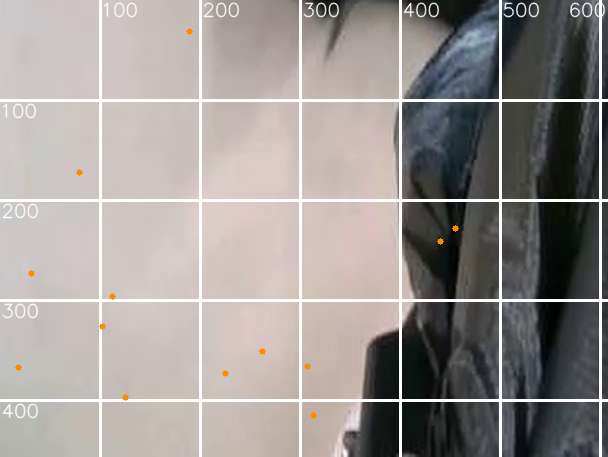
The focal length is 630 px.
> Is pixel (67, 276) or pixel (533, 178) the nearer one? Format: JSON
{"result": "pixel (533, 178)"}
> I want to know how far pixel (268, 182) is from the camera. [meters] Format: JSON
{"result_m": 0.375}
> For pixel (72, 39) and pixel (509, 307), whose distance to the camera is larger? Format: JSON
{"result": "pixel (72, 39)"}
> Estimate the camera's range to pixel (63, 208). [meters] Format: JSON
{"result_m": 0.357}
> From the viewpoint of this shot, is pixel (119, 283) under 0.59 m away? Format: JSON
{"result": true}
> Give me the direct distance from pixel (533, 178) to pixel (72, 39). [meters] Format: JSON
{"result_m": 0.284}
